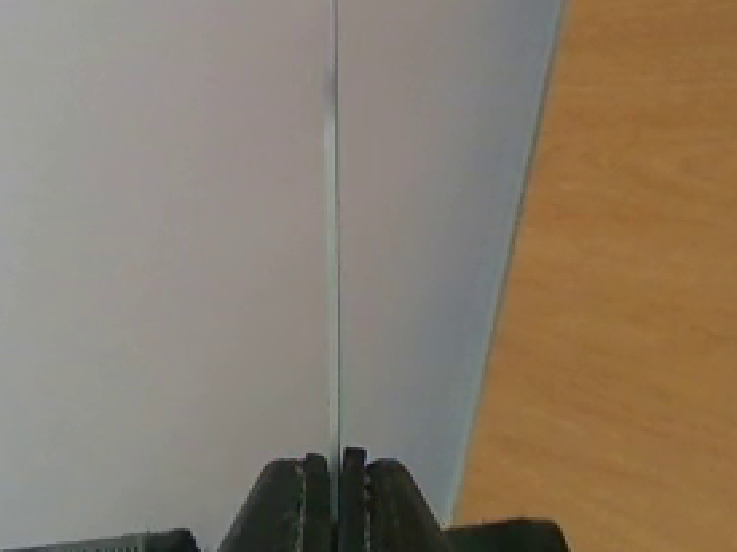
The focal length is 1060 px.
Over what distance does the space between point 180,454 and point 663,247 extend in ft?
1.12

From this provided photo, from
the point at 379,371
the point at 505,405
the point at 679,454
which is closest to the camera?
the point at 679,454

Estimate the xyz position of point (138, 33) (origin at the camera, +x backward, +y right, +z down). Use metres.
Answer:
(-0.668, -0.150, -0.157)

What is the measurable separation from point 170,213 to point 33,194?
90mm

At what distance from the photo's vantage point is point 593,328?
26.34 inches

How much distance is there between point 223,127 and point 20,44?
14.4 centimetres

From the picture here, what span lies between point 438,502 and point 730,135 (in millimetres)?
367

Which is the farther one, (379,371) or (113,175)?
(379,371)

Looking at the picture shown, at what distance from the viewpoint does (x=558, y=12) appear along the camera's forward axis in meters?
0.82

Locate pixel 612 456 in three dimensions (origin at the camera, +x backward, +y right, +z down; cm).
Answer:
(-63.8, 14.2, 10.4)

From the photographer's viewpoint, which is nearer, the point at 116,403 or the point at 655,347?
the point at 655,347

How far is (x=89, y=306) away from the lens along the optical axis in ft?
2.23

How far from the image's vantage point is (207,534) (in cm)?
74.1

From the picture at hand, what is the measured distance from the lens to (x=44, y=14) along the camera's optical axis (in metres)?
0.64

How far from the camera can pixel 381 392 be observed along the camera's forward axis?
79.2 centimetres

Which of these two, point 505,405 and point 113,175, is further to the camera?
point 505,405

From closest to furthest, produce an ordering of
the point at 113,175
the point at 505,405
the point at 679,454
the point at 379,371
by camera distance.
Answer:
1. the point at 679,454
2. the point at 113,175
3. the point at 505,405
4. the point at 379,371

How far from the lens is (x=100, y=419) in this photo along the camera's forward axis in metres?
0.69

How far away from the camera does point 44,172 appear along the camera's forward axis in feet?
2.14

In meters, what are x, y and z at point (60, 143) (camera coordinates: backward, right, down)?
(-0.654, -0.195, -0.084)

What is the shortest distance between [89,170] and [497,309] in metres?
0.32

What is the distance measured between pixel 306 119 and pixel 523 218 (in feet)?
0.55

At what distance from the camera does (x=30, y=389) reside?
0.67m
